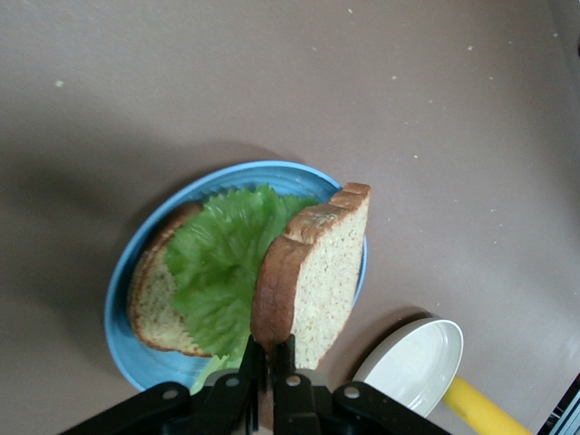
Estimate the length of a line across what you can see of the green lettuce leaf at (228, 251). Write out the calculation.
Real size ≈ 10.2 cm
Edges: (188, 334), (260, 186)
Apparent size = √((260 − 188)² + (334 − 186)²) = 165 px
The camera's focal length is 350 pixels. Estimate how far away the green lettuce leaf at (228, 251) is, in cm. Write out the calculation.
Depth = focal length × real size ÷ apparent size = 350 × 10.2 ÷ 165 = 21.6 cm
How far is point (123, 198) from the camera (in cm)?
21.0
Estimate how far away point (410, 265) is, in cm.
38.8
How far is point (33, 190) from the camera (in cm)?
18.5
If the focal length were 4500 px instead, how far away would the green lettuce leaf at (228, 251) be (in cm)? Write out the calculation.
Depth = focal length × real size ÷ apparent size = 4500 × 10.2 ÷ 165 = 278.2 cm
